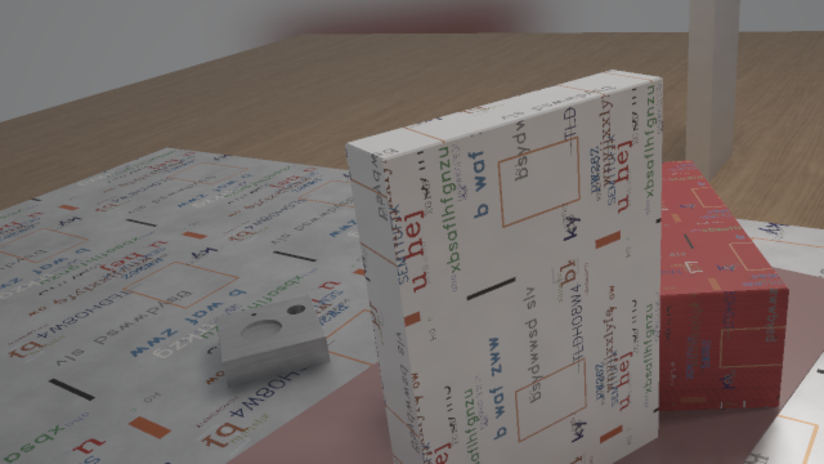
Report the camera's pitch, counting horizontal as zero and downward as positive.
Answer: about 23°
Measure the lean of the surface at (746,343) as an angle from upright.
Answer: about 0°
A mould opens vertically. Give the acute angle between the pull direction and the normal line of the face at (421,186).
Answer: about 90°
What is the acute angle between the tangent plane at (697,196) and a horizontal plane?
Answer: about 0°
